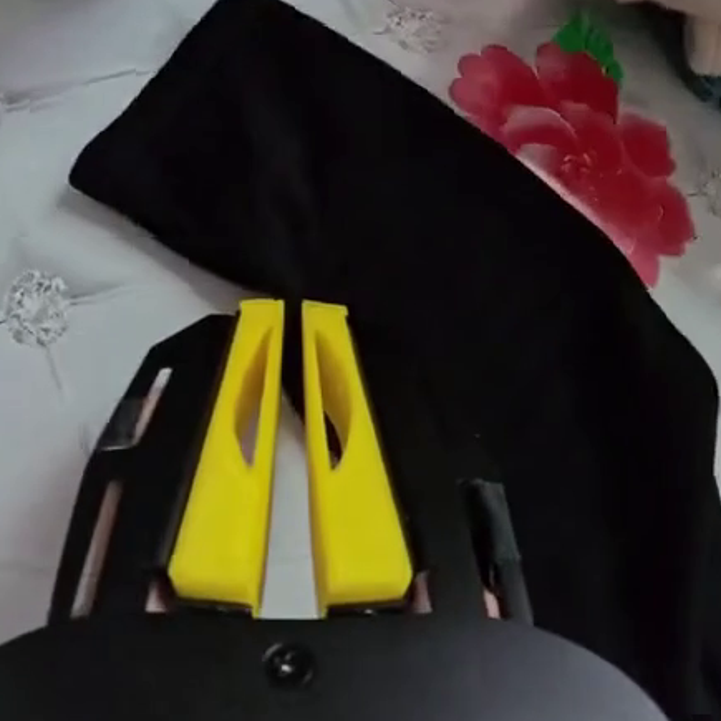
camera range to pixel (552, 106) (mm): 208
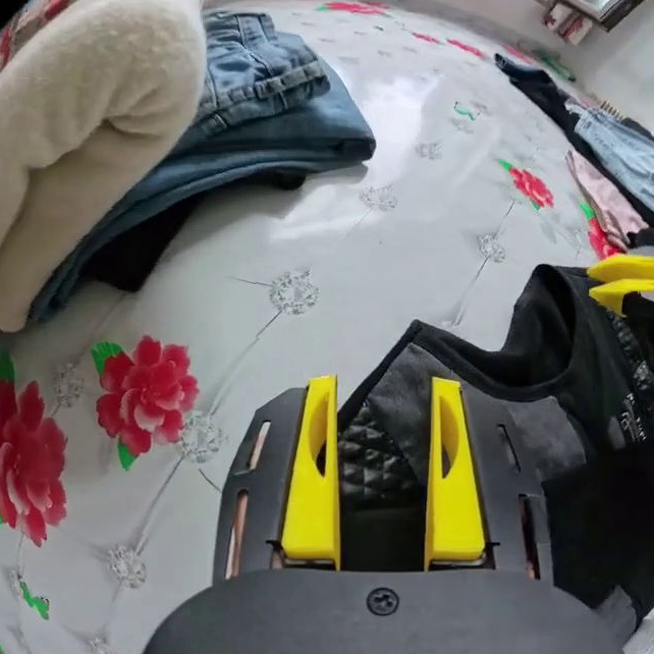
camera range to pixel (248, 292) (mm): 194
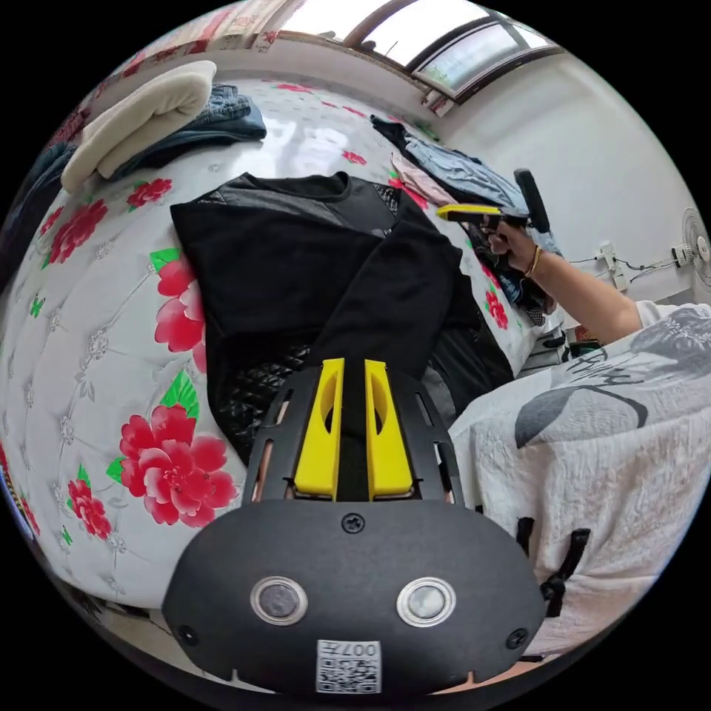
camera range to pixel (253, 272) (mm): 192
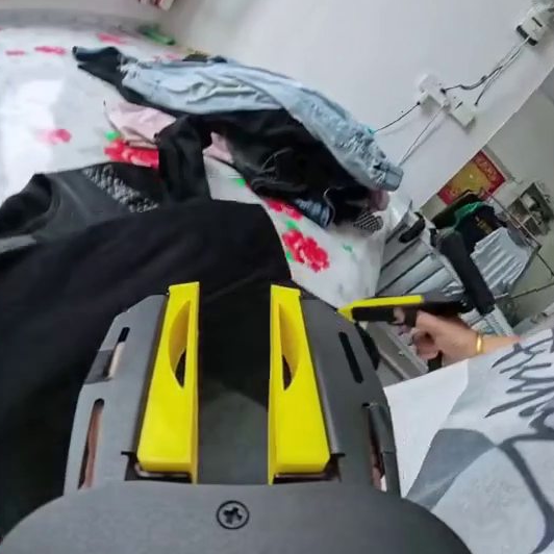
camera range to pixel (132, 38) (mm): 1259
